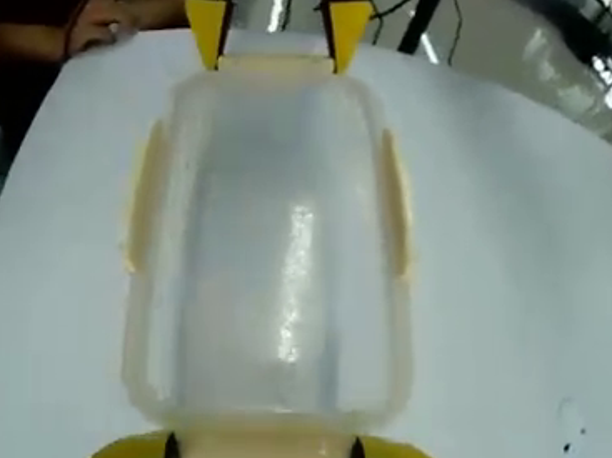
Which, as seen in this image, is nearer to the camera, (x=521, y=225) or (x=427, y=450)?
(x=427, y=450)

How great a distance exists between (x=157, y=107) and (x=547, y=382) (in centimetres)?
47.4

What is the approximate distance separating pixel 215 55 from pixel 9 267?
0.797ft

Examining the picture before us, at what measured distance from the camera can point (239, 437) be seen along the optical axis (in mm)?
97

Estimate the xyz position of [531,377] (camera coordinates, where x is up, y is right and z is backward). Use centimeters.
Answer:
(-12.8, 22.0, -26.5)

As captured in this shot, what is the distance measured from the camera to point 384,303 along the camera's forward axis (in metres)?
0.263

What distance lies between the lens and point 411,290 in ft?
0.909

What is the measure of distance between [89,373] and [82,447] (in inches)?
2.23

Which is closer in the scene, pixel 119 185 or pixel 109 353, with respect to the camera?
pixel 109 353

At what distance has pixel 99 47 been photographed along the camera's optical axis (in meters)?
0.360

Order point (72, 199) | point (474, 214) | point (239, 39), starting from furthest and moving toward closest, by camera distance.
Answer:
point (239, 39) > point (474, 214) > point (72, 199)

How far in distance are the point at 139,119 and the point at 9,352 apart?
0.246m

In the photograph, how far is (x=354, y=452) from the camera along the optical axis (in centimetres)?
9.2

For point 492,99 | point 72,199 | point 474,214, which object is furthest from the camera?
point 492,99

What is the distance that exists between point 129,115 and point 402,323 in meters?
0.316

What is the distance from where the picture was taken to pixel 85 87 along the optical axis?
323 mm

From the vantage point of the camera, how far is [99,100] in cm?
31.5

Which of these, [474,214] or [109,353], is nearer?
[109,353]

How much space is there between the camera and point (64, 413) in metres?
0.184

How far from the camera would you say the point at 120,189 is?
272 mm

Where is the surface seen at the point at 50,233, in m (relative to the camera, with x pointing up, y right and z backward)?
(0.003, -0.213, -0.242)

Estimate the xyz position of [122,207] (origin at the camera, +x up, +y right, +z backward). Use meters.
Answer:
(0.022, -0.150, -0.264)

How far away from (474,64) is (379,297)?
7.445 ft
